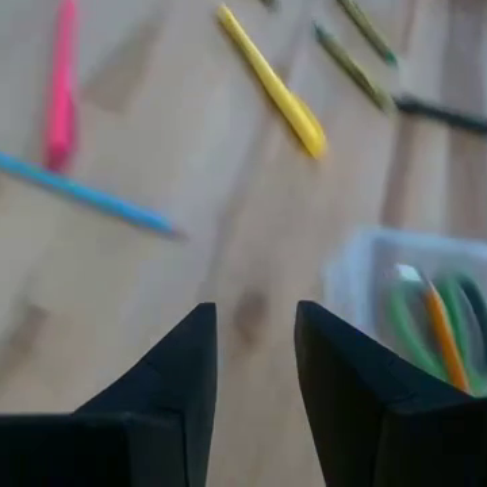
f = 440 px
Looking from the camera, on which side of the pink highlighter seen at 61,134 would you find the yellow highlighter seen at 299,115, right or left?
right
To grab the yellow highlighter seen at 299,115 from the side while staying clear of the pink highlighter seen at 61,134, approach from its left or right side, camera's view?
right
